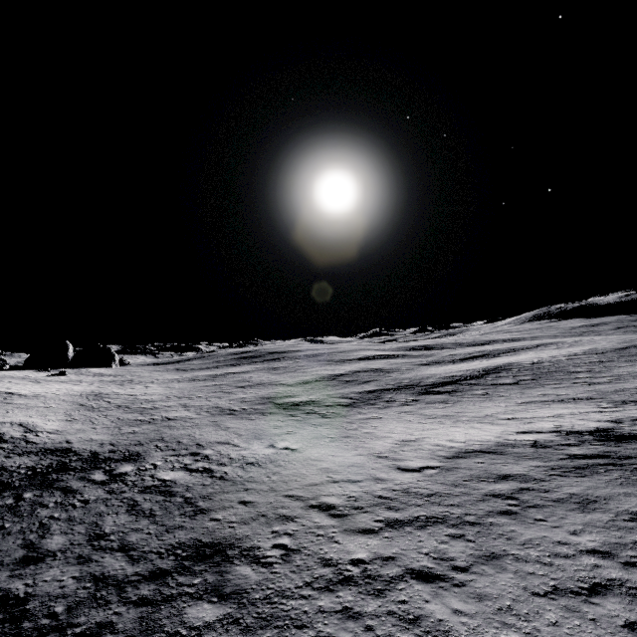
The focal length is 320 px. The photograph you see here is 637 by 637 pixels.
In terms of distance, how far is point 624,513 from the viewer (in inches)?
389

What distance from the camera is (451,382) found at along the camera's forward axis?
33.1 metres

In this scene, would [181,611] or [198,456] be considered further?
[198,456]

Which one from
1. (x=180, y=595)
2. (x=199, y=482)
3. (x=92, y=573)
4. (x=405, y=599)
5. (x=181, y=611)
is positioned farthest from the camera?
(x=199, y=482)

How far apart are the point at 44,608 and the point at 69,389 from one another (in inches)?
1803

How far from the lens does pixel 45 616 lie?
8.71 metres

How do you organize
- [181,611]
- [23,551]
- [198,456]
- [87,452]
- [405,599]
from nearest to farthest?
1. [405,599]
2. [181,611]
3. [23,551]
4. [198,456]
5. [87,452]

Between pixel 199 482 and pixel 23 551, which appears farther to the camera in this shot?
pixel 199 482

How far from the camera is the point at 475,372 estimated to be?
118 ft

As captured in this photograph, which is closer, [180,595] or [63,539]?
[180,595]

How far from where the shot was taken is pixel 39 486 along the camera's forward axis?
1684cm

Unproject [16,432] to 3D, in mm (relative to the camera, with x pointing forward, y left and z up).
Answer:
(24969, 23681, -8934)

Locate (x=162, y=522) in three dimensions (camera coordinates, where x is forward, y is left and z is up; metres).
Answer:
(12.70, 6.21, -8.11)

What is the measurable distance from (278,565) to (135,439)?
18.6 metres

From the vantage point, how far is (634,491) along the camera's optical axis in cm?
1098

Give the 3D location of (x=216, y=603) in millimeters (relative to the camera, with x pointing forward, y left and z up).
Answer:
(8367, 2680, -7491)

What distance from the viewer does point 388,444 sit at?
61.0 ft

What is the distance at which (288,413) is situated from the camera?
92.8 feet

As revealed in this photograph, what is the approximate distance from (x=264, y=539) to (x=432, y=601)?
18.6 feet

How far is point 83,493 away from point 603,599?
66.0 feet

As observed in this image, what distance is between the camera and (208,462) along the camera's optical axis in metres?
18.4

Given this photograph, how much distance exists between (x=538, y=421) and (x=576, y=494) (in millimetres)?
9122

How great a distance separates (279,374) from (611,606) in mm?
51129
